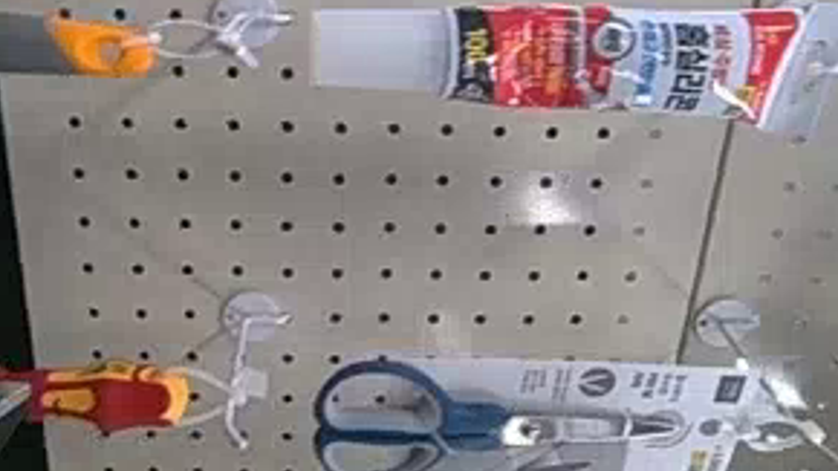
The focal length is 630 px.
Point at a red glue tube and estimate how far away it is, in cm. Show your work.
Location: (726, 65)
Edges: (316, 69), (830, 69)
Size in pixels = 830 - 316 = 514 px
True size ~ 20.1 cm
Depth = focal length * true size / size in pixels = 630 * 20.1 / 514 = 24.6 cm
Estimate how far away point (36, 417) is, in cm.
29.7
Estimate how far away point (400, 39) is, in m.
0.23
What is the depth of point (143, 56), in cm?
24.8
